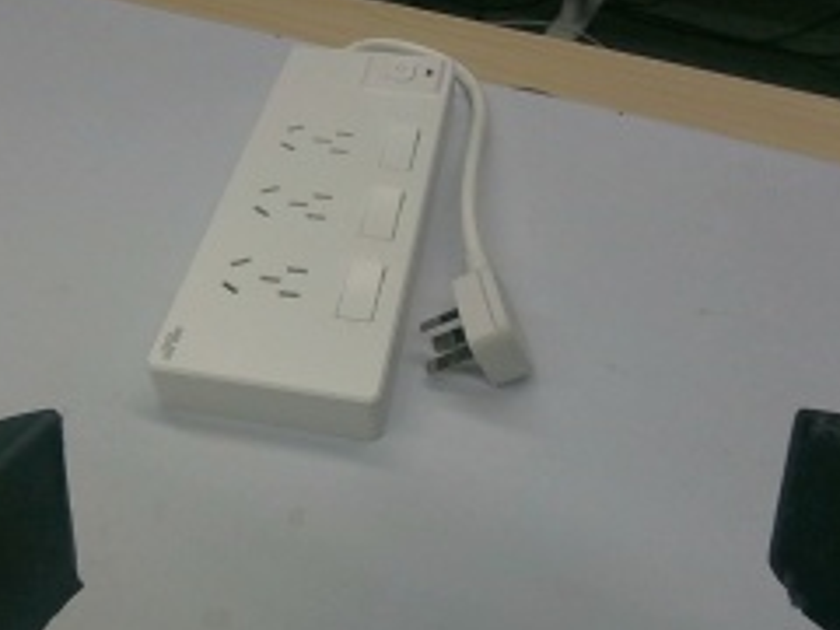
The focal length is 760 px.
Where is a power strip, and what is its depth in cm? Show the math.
Location: (295, 239)
Opposite edges: (217, 213), (416, 254)
Size in pixels = sqrt((416 - 217)^2 + (254 - 213)^2) = 203 px
Physical size: about 8.6 cm
Depth = focal length * physical size / size in pixels = 760 * 8.6 / 203 = 32.2 cm
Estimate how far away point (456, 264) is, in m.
0.329
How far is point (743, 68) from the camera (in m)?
1.514
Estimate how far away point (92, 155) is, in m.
0.383
